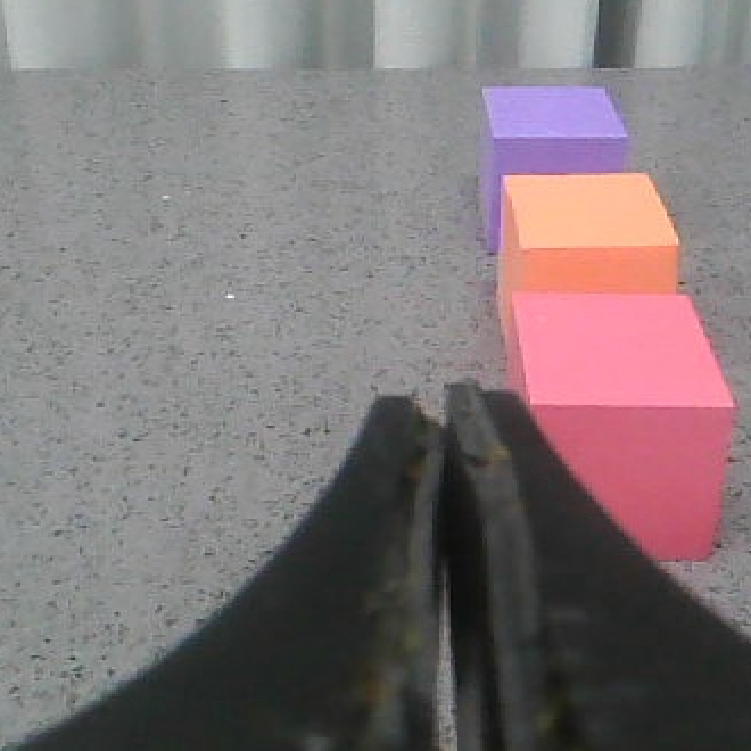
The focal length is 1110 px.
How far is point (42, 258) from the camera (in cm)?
50.5
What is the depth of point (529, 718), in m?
0.07
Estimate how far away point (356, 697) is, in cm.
6.4
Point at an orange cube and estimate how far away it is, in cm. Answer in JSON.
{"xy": [579, 230], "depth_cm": 41.2}
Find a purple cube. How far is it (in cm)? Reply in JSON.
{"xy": [547, 128], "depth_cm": 49.9}
